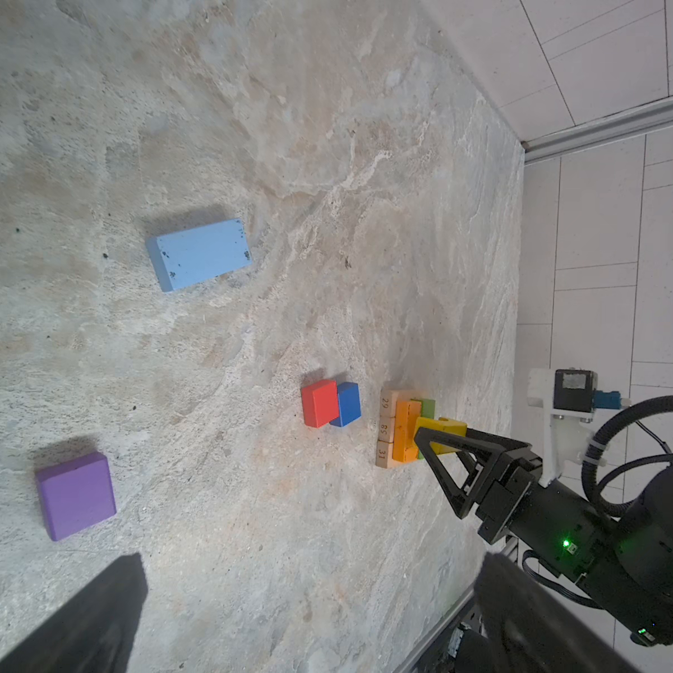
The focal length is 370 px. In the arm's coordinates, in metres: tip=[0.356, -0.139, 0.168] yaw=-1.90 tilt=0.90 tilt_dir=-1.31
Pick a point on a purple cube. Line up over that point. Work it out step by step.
Purple cube: pixel (74, 484)
Spot straight below the gripper: (104, 462)
Offset right in the picture ≈ -0.014 m
Offset up in the picture ≈ -0.007 m
Picture right, in the arm's axes = (cos(yaw), sin(yaw)) = (cos(-1.90), sin(-1.90)) = (-0.323, -0.946)
Picture up, in the arm's axes = (-sin(yaw), cos(yaw)) = (0.946, -0.323)
Move = offset right · picture right + offset up · picture up = -0.014 · (-0.323, -0.946) + (-0.007) · (0.946, -0.323) = (-0.002, 0.016) m
Target = tip + move = (0.356, -0.139) + (-0.002, 0.016) = (0.354, -0.123) m
Distance to move = √((-0.002)² + 0.016²) = 0.016 m
Lined up already (within 0.02 m)? 0.016 < 0.02, so yes
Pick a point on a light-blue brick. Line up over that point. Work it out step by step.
Light-blue brick: pixel (193, 256)
Spot straight below the gripper: (104, 462)
Offset right in the picture ≈ 0.047 m
Offset up in the picture ≈ 0.106 m
Picture right, in the arm's axes = (cos(yaw), sin(yaw)) = (cos(-1.90), sin(-1.90)) = (-0.323, -0.946)
Picture up, in the arm's axes = (-sin(yaw), cos(yaw)) = (0.946, -0.323)
Move = offset right · picture right + offset up · picture up = 0.047 · (-0.323, -0.946) + 0.106 · (0.946, -0.323) = (0.085, -0.079) m
Target = tip + move = (0.356, -0.139) + (0.085, -0.079) = (0.441, -0.218) m
Distance to move = √(0.085² + (-0.079)²) = 0.116 m
Lined up already (within 0.02 m)? 0.116 ≥ 0.02, so no
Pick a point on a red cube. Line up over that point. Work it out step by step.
Red cube: pixel (321, 393)
Spot straight below the gripper: (104, 462)
Offset right in the picture ≈ 0.163 m
Offset up in the picture ≈ 0.021 m
Picture right, in the arm's axes = (cos(yaw), sin(yaw)) = (cos(-1.90), sin(-1.90)) = (-0.323, -0.946)
Picture up, in the arm's axes = (-sin(yaw), cos(yaw)) = (0.946, -0.323)
Move = offset right · picture right + offset up · picture up = 0.163 · (-0.323, -0.946) + 0.021 · (0.946, -0.323) = (-0.033, -0.161) m
Target = tip + move = (0.356, -0.139) + (-0.033, -0.161) = (0.323, -0.300) m
Distance to move = √((-0.033)² + (-0.161)²) = 0.164 m
Lined up already (within 0.02 m)? 0.164 ≥ 0.02, so no
